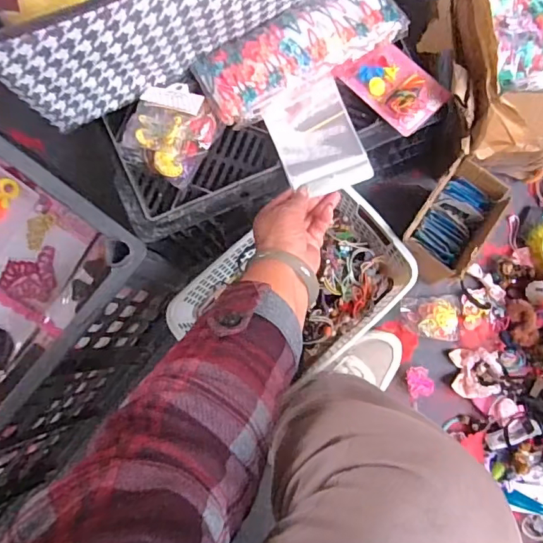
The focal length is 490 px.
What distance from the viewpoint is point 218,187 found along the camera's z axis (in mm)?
578

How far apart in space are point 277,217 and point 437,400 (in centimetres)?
38.9

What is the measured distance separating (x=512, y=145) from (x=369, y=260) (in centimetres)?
25.0

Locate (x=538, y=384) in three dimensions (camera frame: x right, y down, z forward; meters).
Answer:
(0.396, 0.167, 0.664)

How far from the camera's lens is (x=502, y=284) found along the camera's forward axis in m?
0.70

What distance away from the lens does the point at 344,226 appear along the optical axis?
2.332ft

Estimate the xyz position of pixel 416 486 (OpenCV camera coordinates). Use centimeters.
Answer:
(7.9, 11.6, 25.3)

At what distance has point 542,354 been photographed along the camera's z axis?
0.65 metres

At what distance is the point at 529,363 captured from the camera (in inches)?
26.22

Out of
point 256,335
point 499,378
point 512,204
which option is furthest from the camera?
point 512,204

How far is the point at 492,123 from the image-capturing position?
19.95 inches

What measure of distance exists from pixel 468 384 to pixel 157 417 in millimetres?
506

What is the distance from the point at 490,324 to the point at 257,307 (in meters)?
0.43

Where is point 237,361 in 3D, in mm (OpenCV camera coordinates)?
(-22, 65, 363)

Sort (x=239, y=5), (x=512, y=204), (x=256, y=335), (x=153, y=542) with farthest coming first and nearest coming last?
(x=512, y=204) → (x=239, y=5) → (x=256, y=335) → (x=153, y=542)

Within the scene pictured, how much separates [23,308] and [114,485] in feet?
1.60

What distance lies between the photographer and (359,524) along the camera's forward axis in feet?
0.84

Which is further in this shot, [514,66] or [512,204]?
[512,204]

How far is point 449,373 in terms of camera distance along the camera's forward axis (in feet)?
2.25

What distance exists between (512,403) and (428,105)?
42.7 centimetres

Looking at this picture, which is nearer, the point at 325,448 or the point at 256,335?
the point at 325,448

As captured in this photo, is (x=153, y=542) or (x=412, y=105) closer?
(x=153, y=542)

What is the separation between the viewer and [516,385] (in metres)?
0.66
